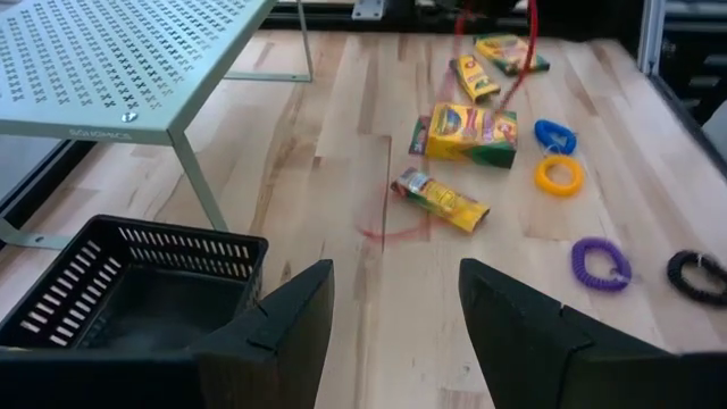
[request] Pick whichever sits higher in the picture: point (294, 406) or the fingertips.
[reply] the fingertips
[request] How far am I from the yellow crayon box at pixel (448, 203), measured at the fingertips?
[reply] about 0.250 m
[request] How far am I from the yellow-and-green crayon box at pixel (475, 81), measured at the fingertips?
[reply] about 0.448 m
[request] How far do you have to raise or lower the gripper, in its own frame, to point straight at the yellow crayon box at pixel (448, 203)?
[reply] 0.060 m down
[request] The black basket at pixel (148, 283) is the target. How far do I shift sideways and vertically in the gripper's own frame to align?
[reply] 0.199 m left and 0.113 m down
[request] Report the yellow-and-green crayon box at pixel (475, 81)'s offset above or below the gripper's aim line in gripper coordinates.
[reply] 0.048 m up
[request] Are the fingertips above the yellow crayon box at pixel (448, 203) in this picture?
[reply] no
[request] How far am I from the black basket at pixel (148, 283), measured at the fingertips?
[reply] about 0.290 m
